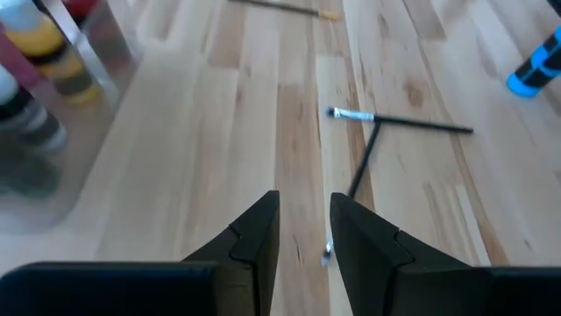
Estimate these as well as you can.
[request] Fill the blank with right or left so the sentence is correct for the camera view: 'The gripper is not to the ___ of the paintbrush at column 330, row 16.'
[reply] right
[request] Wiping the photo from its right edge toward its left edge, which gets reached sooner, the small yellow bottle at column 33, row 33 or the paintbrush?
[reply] the paintbrush
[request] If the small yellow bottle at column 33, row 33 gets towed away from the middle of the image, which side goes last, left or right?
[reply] right
